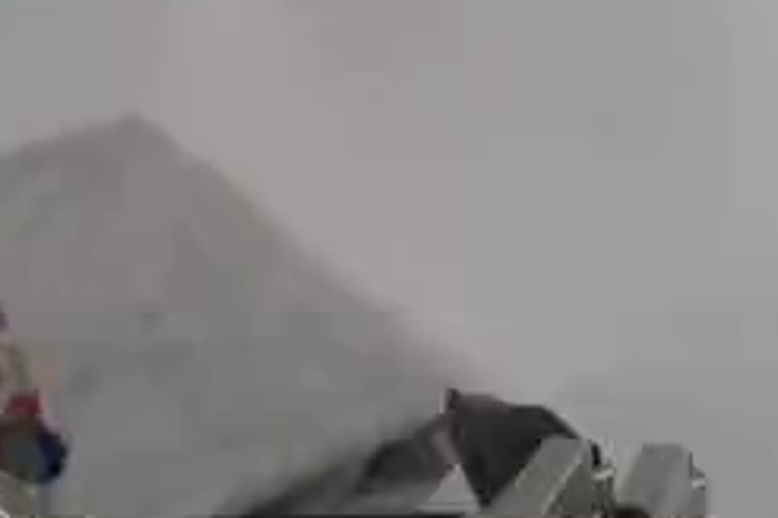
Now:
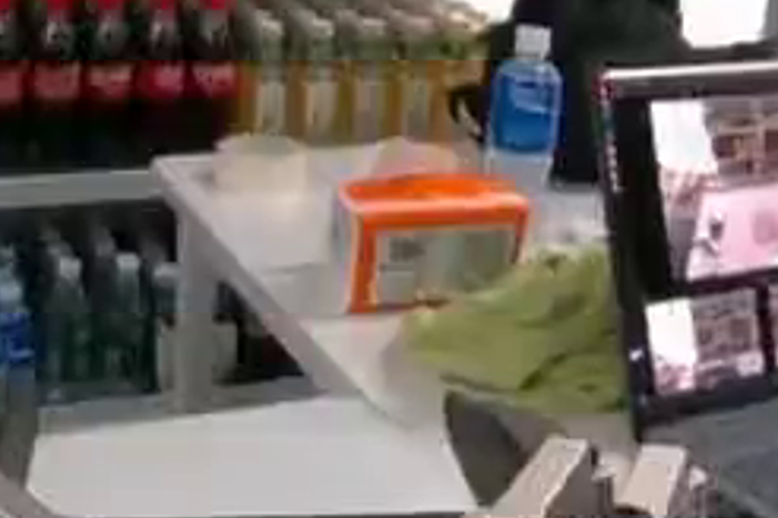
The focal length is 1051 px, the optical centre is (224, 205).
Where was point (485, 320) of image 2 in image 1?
out of view
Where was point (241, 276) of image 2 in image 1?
out of view
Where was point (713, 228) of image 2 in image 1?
out of view
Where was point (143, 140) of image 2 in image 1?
out of view
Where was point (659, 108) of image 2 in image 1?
out of view
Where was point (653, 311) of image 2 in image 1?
out of view
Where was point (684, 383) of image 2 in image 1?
out of view
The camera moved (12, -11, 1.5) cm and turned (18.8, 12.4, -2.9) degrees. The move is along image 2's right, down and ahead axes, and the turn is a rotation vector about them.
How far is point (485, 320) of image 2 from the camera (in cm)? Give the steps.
Match in image 1: out of view, so can't triangulate
Depth ~ 72.0 cm
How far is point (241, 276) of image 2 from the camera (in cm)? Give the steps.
Match in image 1: out of view, so can't triangulate
Depth ~ 93.4 cm
